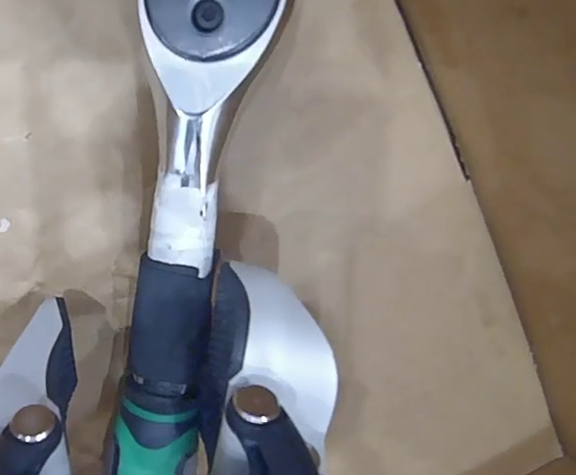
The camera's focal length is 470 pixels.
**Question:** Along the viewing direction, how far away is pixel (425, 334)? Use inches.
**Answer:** 6.2

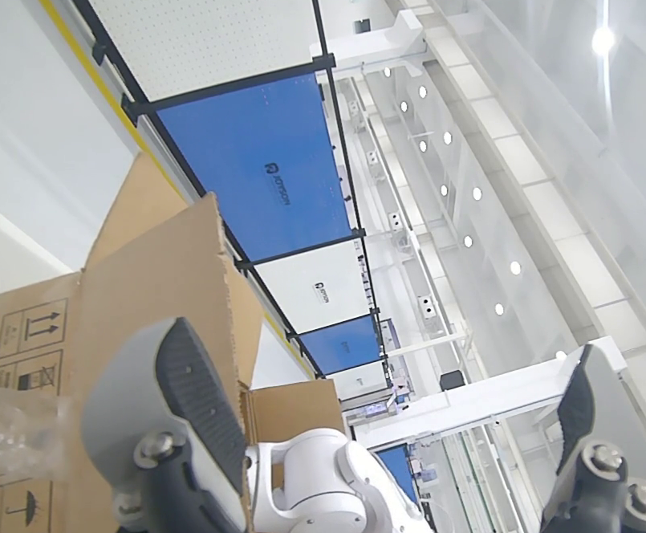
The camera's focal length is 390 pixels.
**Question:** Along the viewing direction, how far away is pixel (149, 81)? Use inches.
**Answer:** 89.4

